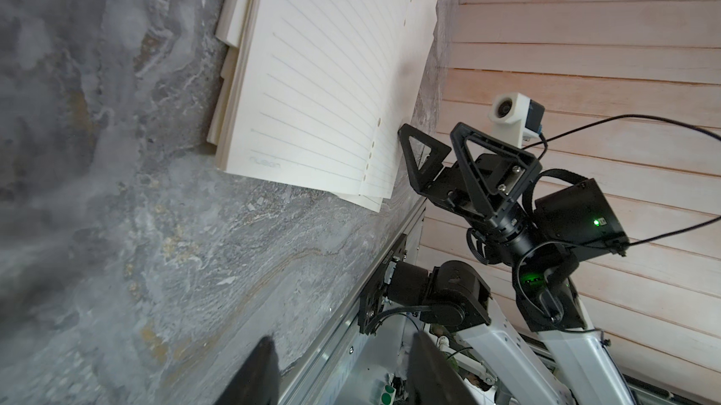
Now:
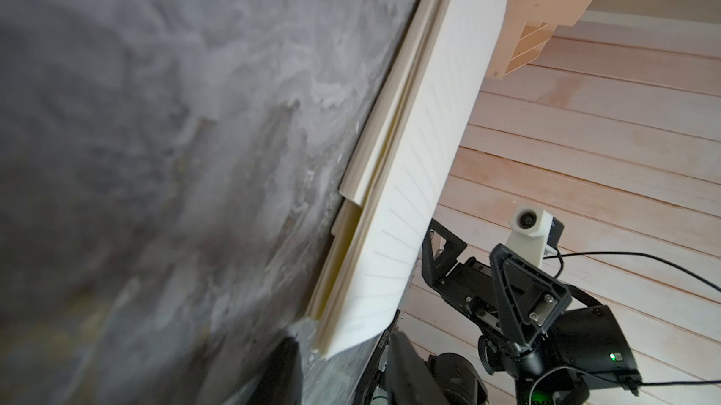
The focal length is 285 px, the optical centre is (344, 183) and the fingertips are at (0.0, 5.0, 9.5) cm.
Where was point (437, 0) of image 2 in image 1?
out of view
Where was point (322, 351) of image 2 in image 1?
[224, 166]
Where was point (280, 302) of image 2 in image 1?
[172, 120]
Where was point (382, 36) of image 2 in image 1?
out of view
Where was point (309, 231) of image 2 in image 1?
[187, 63]
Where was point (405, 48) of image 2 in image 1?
out of view
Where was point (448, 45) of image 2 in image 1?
out of view
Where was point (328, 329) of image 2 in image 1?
[223, 147]
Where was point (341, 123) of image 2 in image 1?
out of view
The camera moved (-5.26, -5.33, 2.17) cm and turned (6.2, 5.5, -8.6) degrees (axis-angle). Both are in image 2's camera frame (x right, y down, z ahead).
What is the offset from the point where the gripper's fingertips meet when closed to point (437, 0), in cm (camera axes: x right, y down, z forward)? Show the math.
In image 1: out of view, so can't triangulate
Estimated depth: about 10.5 cm
Right of the camera: about 3.5 cm
Down from the camera: about -6.4 cm
Offset = (right, down, depth) - fingertips = (3.5, -6.4, 10.5) - (0.0, 5.0, 9.5) = (3.5, -11.4, 1.0) cm
Between the fingers? no
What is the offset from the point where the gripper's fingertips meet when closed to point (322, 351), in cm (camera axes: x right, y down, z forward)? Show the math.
In image 1: (224, 166)
Lens distortion: small
Corrected for the turn = (224, 166) rotated by (-6.2, -5.5, 8.6) degrees = (193, 176)
Shift in y = 176 - 351 = -175 px
Pixels from centre = 176 - 183 = -7 px
Depth = (focal length * move down - pixels from centre * move ahead) / shift = (285 * (-5.33) - (-7) * 2.17) / (-175) = (-1519.05 - (-15.19)) / (-175) = -1503.86 / (-175) = 8.6 cm
Right of the camera: about -0.7 cm
Down from the camera: about 4.7 cm
Offset = (right, down, depth) - fingertips = (-0.7, 4.7, 8.6) - (0.0, 5.0, 9.5) = (-0.7, -0.3, -0.9) cm
Between the fingers? yes
